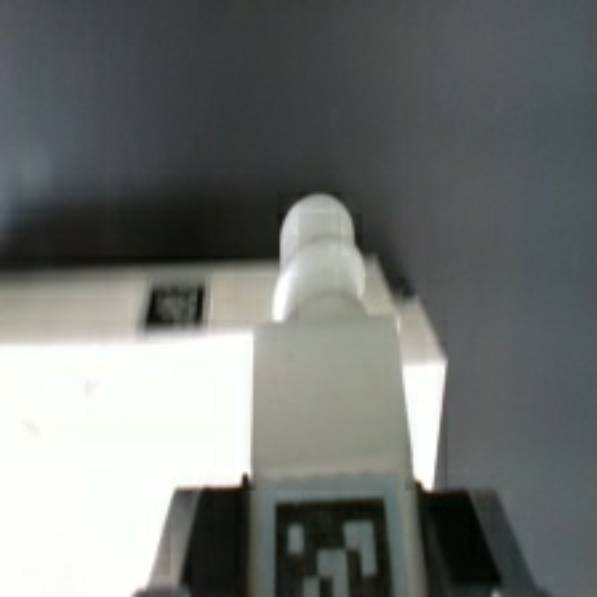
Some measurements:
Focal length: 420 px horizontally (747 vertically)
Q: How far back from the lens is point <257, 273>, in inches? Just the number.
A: 6.6
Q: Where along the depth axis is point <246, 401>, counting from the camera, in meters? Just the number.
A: 0.194
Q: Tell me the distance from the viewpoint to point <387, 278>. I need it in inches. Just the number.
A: 7.3
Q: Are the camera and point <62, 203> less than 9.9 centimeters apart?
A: No
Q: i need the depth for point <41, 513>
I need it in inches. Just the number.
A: 7.7
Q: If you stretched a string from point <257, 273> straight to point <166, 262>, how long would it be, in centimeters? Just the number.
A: 3.7
